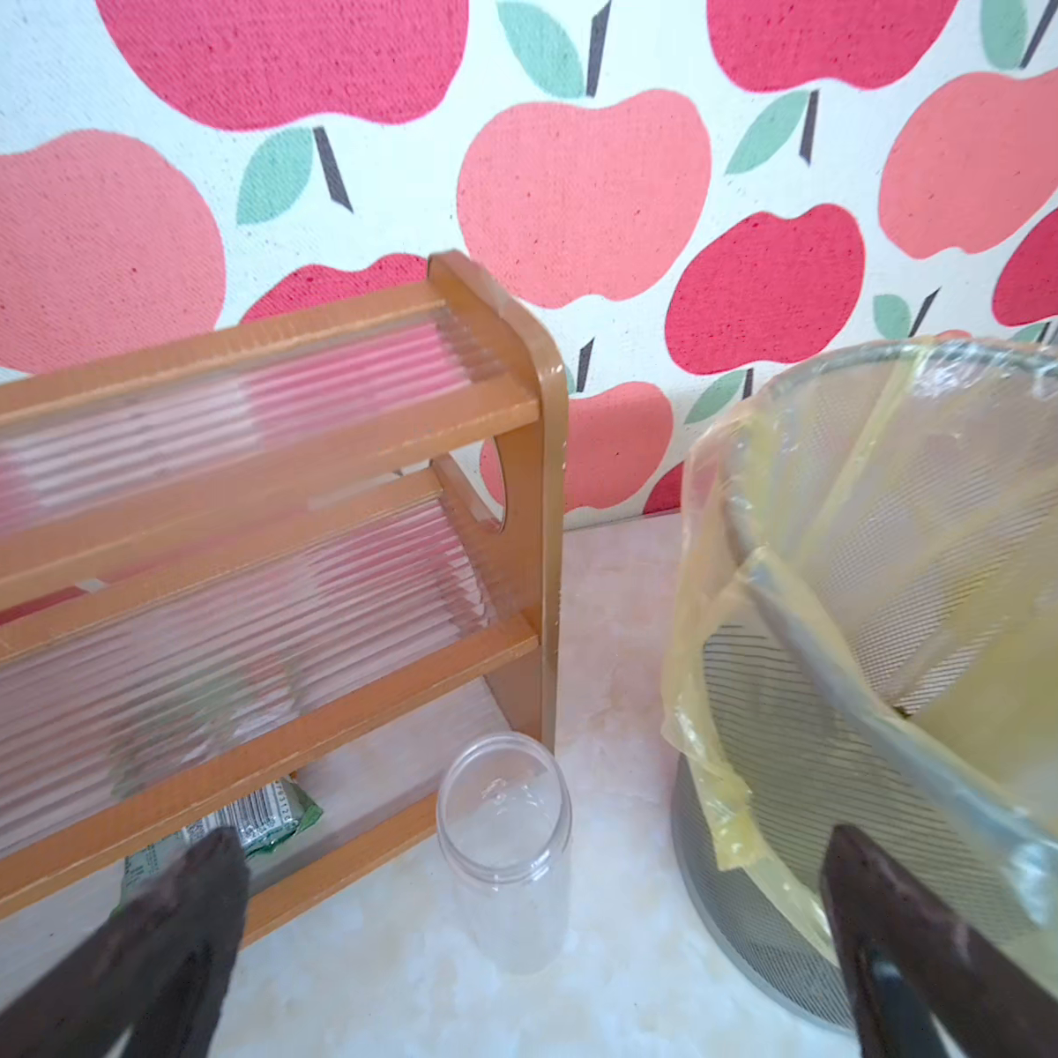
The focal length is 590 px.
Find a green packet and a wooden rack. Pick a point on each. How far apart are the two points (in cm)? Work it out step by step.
Green packet: at (274, 813), depth ≈ 35.3 cm
Wooden rack: at (197, 475), depth ≈ 17.8 cm
Offset across the image ≈ 18.5 cm
Depth offset = 35.3 - 17.8 = 17.5 cm
Distance = √(offset across the image² + depth offset²) = √(18.5² + 17.5²) = 25.5 cm
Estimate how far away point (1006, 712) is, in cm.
29.5
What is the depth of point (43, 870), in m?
0.228
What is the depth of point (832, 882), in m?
0.093
